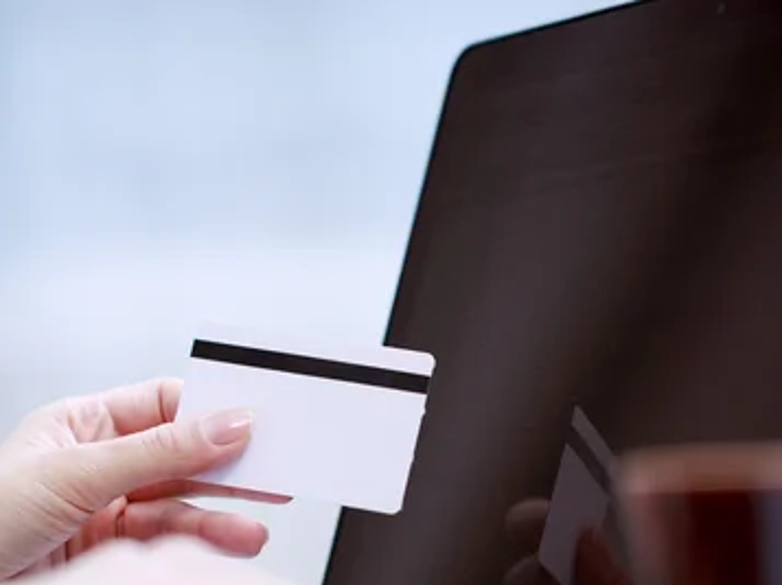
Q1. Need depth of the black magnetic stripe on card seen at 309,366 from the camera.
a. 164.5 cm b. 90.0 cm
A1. b

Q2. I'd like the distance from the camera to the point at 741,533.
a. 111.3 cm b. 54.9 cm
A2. b

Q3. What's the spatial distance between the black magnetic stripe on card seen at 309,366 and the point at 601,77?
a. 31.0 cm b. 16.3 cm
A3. b

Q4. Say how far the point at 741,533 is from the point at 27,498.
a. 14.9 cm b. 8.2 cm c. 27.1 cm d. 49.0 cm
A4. d

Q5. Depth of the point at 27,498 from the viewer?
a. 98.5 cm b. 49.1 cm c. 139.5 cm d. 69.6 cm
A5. a

